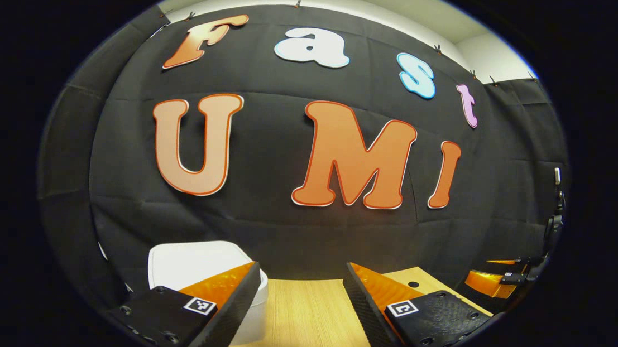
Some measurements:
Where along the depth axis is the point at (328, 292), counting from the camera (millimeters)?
452 millimeters
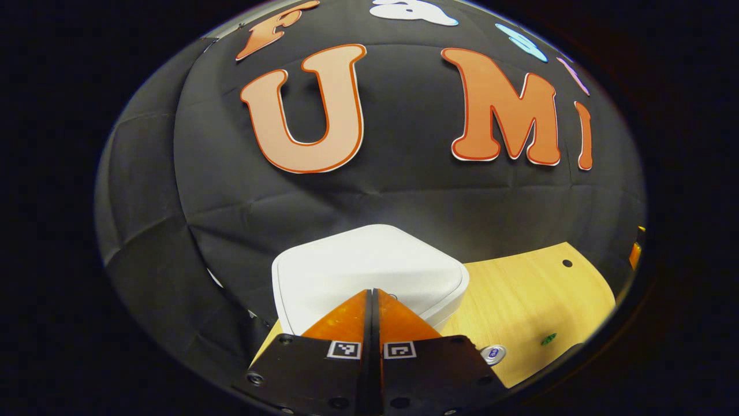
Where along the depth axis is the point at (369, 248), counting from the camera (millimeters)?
283 millimeters
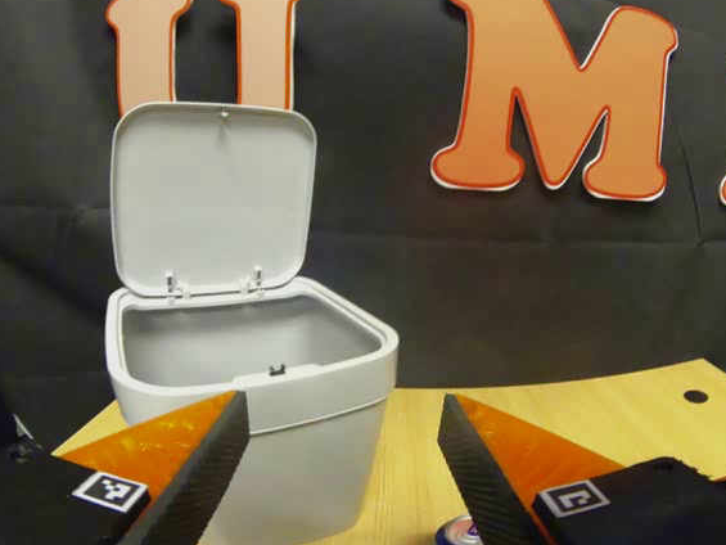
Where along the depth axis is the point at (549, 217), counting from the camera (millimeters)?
530 millimeters
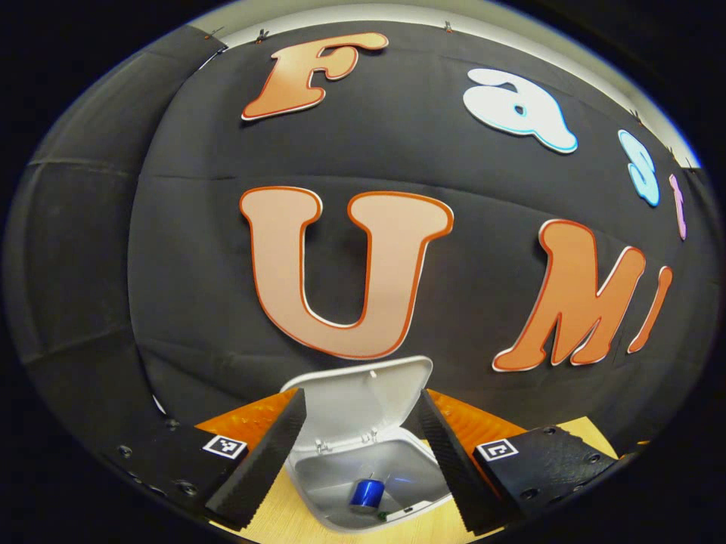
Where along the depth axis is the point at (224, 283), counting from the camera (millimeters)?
347 millimeters
